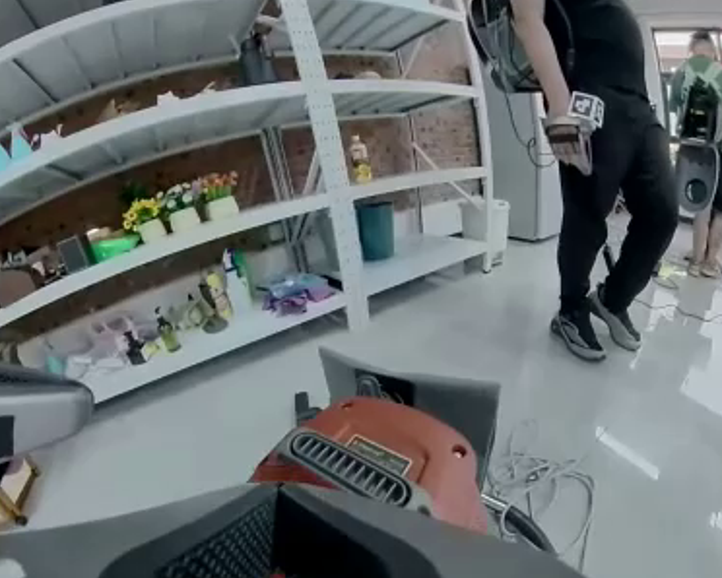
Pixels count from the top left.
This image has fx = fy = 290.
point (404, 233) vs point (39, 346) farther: Point (404, 233).
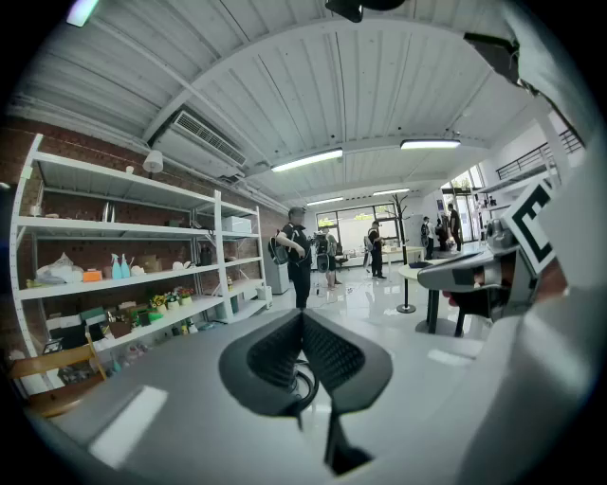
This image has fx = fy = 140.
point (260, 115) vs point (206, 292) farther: Point (206, 292).
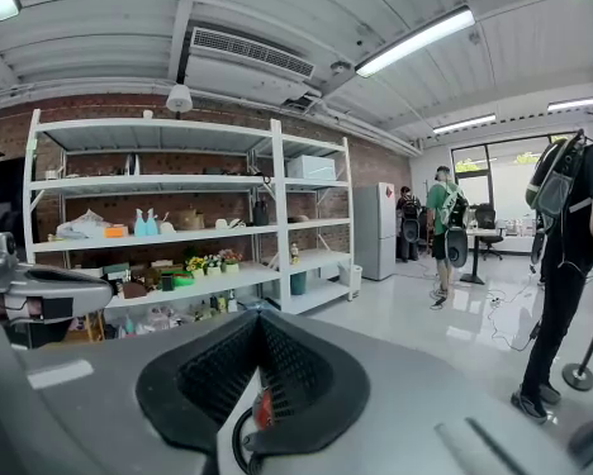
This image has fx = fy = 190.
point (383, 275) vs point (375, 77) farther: Point (383, 275).
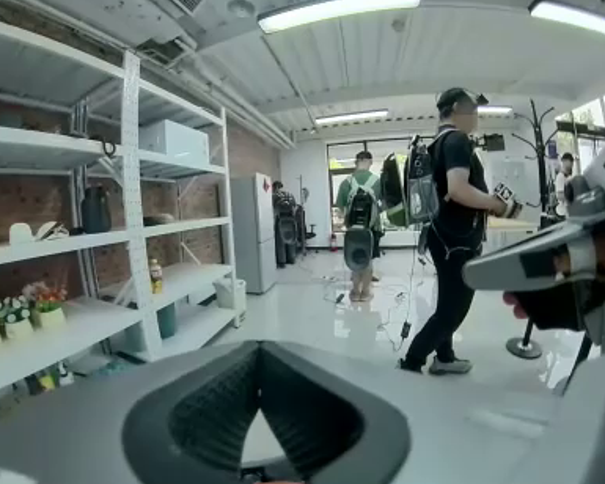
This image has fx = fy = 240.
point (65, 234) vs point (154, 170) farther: Point (154, 170).
